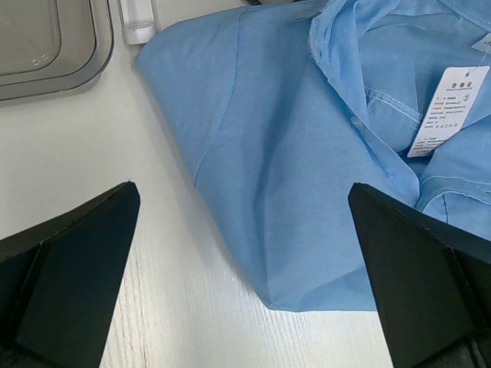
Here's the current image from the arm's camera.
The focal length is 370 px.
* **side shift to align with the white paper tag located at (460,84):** 18 cm to the right
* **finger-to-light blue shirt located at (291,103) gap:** 14 cm
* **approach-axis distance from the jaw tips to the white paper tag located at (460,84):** 16 cm
